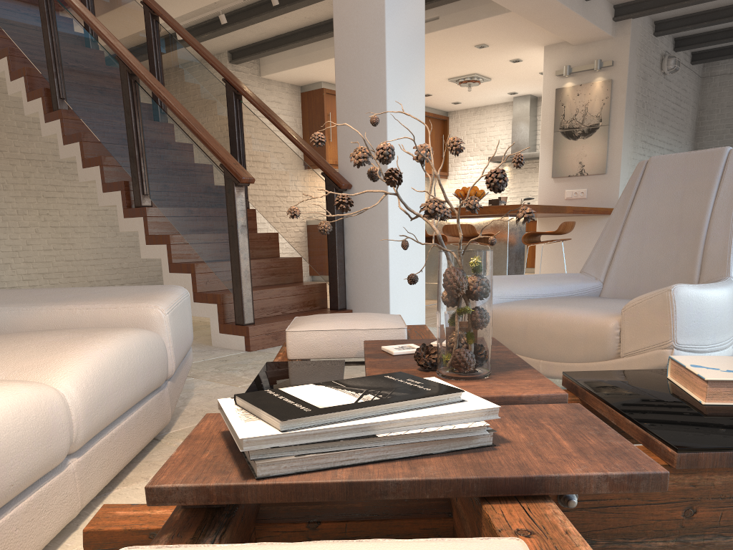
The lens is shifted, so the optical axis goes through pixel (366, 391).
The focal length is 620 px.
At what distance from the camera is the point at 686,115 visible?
894cm

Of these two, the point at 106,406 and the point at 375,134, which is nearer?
the point at 106,406

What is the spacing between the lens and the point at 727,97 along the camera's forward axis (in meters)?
9.13

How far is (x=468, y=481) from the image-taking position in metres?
0.83

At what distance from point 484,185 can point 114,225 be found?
6292 mm

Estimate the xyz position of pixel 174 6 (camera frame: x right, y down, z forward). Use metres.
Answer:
(-1.84, -3.69, 5.98)

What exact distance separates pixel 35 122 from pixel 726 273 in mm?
8333

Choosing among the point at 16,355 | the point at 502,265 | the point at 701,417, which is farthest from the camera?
the point at 502,265

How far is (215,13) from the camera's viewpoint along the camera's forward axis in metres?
6.71

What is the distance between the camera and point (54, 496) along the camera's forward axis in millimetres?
1412

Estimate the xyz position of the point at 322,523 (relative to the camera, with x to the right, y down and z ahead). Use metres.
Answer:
(-0.08, 0.23, 1.09)

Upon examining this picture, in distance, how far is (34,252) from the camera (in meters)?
8.04

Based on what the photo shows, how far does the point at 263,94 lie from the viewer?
8602 mm

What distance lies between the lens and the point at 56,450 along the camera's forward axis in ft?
4.54

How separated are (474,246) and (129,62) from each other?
3450mm

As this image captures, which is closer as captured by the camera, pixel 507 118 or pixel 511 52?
pixel 511 52

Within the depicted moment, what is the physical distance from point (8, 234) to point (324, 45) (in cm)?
458

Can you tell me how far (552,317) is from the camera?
2191mm

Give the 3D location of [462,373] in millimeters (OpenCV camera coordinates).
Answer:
(206, -39, 1345)

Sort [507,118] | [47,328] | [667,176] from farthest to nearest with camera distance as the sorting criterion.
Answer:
[507,118]
[667,176]
[47,328]

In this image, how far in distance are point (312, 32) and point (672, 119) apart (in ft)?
16.2

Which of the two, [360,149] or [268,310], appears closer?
[360,149]

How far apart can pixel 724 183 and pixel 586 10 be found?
498cm
